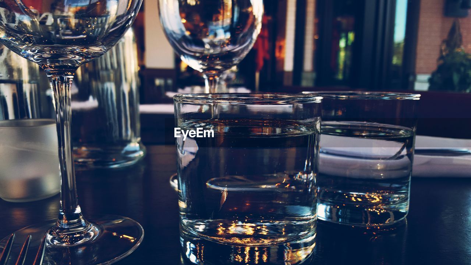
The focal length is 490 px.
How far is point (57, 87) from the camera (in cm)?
28.3
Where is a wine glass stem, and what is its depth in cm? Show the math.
Position in the image: (65, 155)
Edge pixels: (60, 75), (71, 229)
Size in pixels = √((71 − 60)² + (229 − 75)²) = 154 px
Real size ≈ 9.0 cm
Distance from the camera = focal length × real size ÷ size in pixels = 490 × 9.0 ÷ 154 = 28.6 cm
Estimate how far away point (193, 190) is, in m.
0.261
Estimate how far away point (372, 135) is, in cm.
30.7
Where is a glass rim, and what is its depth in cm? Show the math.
Position in the image: (248, 98)
Edge pixels: (173, 98), (321, 98)
Size in pixels = 321 − 173 = 148 px
Real size ≈ 7.6 cm
Distance from the camera = focal length × real size ÷ size in pixels = 490 × 7.6 ÷ 148 = 25.2 cm
